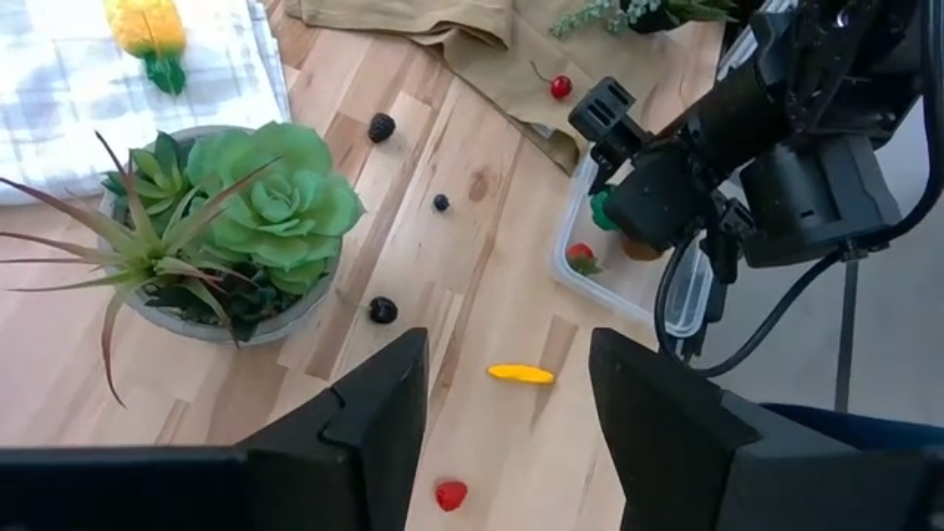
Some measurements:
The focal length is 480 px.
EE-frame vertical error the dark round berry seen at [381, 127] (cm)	up by 2.9
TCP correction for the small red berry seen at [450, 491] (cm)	left by 3.2, then down by 26.1
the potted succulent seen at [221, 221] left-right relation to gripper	left
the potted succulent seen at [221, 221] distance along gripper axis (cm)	14.4
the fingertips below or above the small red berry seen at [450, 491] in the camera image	above
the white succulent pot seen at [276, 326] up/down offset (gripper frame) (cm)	down by 7.2
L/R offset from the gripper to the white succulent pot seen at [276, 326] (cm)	left by 12.8
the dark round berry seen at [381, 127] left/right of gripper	left
